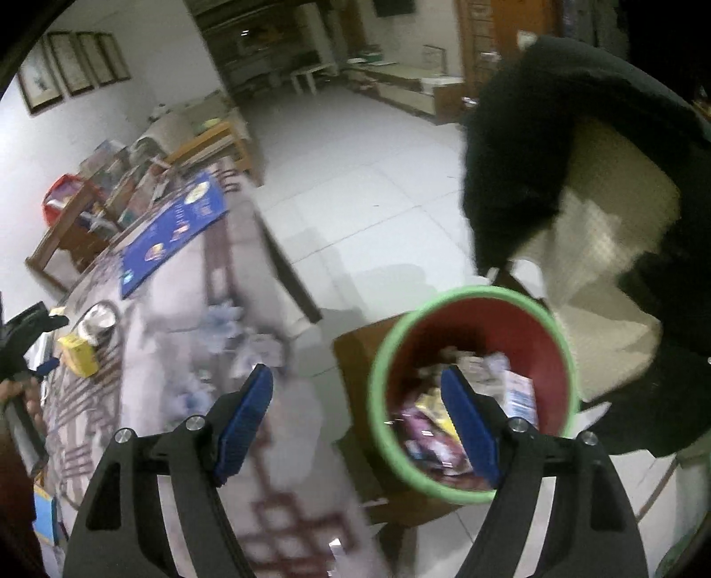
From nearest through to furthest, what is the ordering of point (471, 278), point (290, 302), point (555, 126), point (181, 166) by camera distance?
point (555, 126), point (471, 278), point (290, 302), point (181, 166)

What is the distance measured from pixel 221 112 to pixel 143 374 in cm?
329.3

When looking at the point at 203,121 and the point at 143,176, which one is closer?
the point at 143,176

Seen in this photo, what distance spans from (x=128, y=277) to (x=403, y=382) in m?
0.505

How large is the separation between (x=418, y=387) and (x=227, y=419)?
0.341 meters

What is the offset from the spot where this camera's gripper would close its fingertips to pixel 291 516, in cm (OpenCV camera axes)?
(-5.0, 12.9, 2.7)

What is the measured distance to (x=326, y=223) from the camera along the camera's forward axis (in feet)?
4.739

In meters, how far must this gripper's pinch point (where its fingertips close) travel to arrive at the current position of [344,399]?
0.862

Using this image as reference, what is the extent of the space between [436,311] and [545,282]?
27.7 cm

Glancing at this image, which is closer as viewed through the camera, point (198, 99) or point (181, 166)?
point (181, 166)

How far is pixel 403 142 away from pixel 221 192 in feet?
5.935

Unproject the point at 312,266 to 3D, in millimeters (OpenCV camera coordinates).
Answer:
(-208, -161, 1299)

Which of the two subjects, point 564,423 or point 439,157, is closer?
point 564,423

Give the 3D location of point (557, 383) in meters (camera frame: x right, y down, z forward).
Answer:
(0.246, 0.103, 0.257)

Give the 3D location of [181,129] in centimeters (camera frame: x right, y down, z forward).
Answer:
(-173.0, -169.6, 191.0)

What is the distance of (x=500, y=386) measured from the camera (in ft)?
1.010

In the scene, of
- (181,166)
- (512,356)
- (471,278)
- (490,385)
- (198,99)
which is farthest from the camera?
(198,99)

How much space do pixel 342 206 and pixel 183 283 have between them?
4.235ft

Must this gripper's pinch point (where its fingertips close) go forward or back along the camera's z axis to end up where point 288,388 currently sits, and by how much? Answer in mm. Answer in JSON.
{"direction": "forward", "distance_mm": 99}

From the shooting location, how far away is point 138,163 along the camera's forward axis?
1.106 meters

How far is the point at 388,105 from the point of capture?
2318mm

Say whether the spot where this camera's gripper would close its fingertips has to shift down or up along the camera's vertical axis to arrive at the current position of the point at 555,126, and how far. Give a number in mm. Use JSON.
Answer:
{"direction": "up", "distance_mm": 231}

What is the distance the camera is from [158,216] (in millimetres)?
480

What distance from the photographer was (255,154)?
7.374ft

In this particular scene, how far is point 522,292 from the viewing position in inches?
19.39

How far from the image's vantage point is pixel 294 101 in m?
3.173

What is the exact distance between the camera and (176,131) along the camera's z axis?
175.6 centimetres
